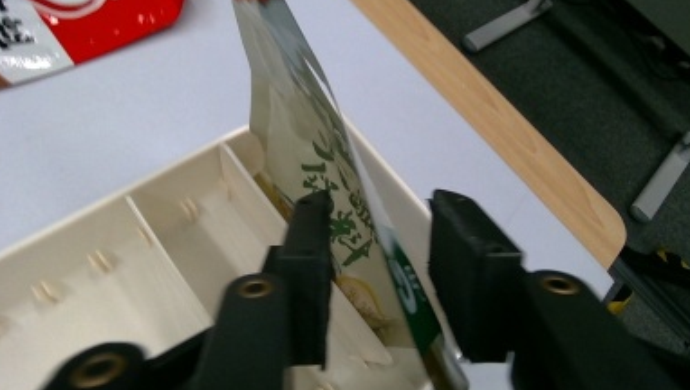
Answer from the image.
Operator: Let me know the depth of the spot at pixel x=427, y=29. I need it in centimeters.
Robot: 37.3 centimeters
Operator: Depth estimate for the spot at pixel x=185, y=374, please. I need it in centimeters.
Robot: 6.5 centimeters
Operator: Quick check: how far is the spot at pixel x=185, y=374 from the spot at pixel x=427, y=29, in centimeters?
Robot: 37.6 centimeters
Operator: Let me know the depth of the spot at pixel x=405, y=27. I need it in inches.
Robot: 14.3 inches
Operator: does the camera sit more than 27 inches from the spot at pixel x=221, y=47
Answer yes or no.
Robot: no
